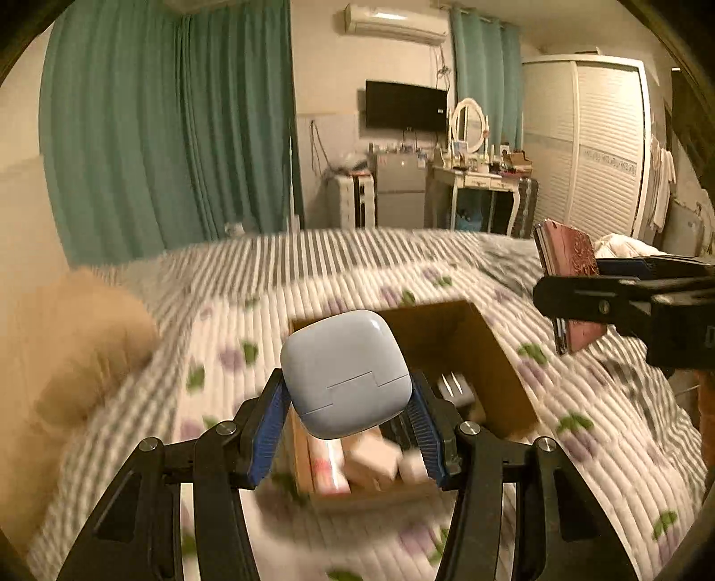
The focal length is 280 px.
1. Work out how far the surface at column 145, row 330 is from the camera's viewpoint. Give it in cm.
Depth: 24.5 cm.
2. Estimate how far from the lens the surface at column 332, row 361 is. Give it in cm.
Roughly 10.1 cm.
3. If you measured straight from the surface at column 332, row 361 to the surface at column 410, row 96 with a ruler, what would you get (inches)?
Around 97.0 in.
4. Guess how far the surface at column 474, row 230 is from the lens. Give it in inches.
Depth: 83.0 in.
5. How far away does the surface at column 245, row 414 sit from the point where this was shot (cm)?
Maybe 8.4 cm.
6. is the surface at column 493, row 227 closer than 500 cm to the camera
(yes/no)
Yes.
